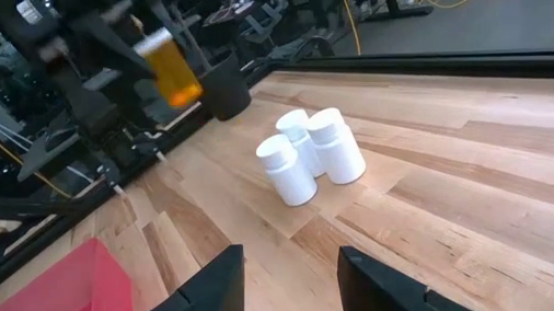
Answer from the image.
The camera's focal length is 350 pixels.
What's the grasp width for the white bottle at pixel (289, 174)? -> 1.5 in.
Please tell me the depth of the white bottle at pixel (289, 174) as seen from the camera. -> 14.4 in.
